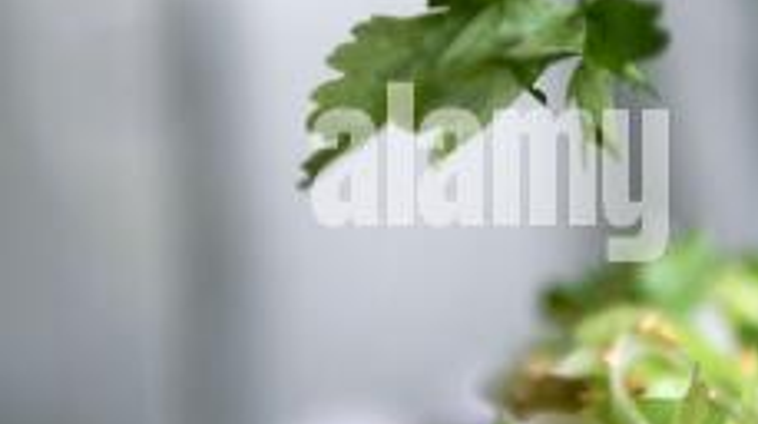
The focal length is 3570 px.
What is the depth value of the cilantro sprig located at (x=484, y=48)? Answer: Its depth is about 32.1 centimeters.
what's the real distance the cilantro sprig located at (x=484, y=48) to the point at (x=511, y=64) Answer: Around 0.3 centimeters, point to point.
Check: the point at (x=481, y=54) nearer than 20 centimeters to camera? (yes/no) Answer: no
